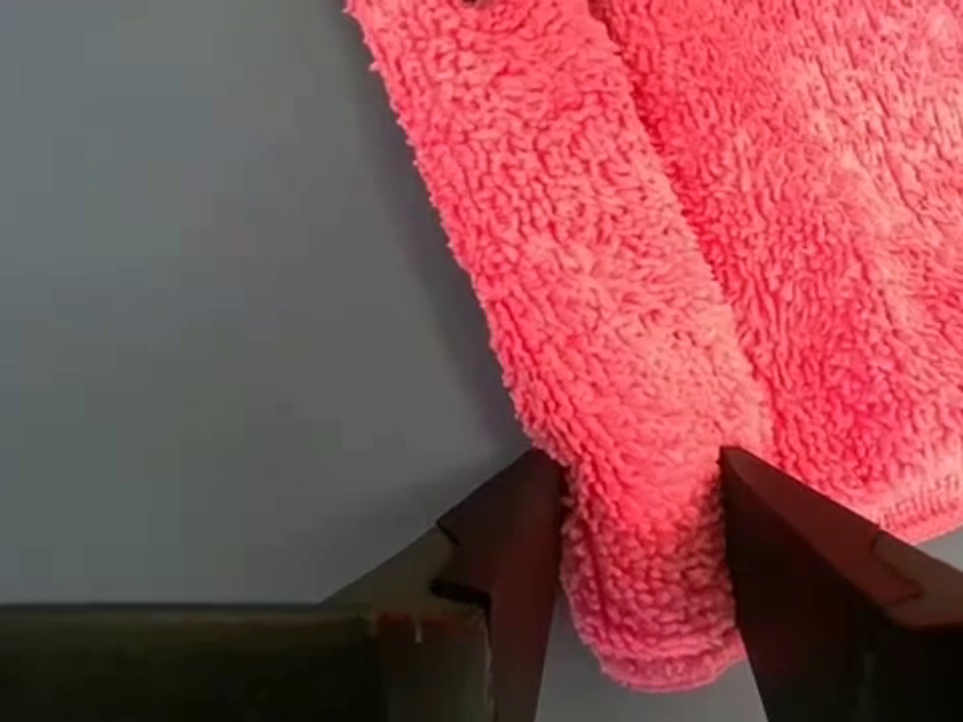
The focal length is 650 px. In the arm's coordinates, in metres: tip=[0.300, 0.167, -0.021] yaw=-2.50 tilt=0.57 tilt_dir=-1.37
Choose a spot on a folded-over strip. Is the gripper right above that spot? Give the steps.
Folded-over strip: pixel (649, 542)
Spot straight below the gripper: (629, 474)
Gap right in the picture: about -0.001 m
Gap up in the picture: about -0.009 m
Picture right, in the arm's axes = (cos(yaw), sin(yaw)) = (cos(-2.50), sin(-2.50)) = (-0.801, -0.598)
Picture up, in the arm's axes = (-sin(yaw), cos(yaw)) = (0.598, -0.801)
Move = gap right * picture right + gap up * picture up = -0.001 * (-0.801, -0.598) + (-0.009) * (0.598, -0.801) = (-0.005, 0.008) m
Target = tip + move = (0.300, 0.167) + (-0.005, 0.008) = (0.295, 0.175) m
Length of the move = sqrt((-0.005)^2 + 0.008^2) = 0.009 m
Lined up (within 0.02 m)? 0.009 < 0.02, so yes
